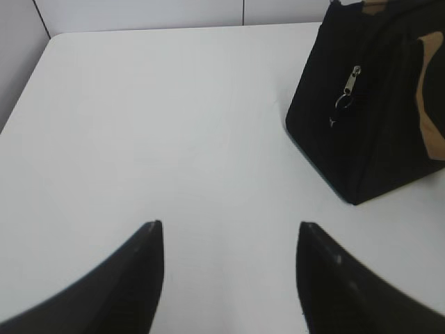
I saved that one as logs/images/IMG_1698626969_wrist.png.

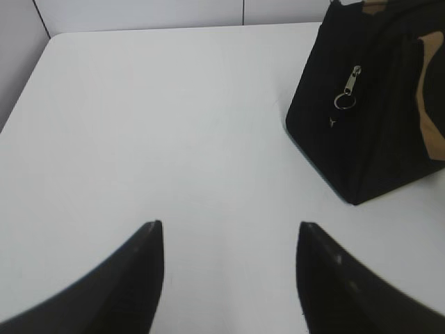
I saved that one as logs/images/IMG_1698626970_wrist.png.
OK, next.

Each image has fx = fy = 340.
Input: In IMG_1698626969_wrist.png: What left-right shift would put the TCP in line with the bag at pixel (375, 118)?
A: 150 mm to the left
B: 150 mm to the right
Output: B: 150 mm to the right
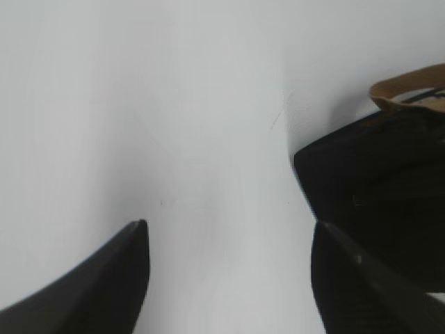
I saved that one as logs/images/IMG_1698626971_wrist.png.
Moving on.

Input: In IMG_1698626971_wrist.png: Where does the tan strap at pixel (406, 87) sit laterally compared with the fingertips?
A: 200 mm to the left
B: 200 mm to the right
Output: B: 200 mm to the right
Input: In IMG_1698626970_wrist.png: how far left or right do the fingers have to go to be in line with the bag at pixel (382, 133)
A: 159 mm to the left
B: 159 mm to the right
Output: B: 159 mm to the right
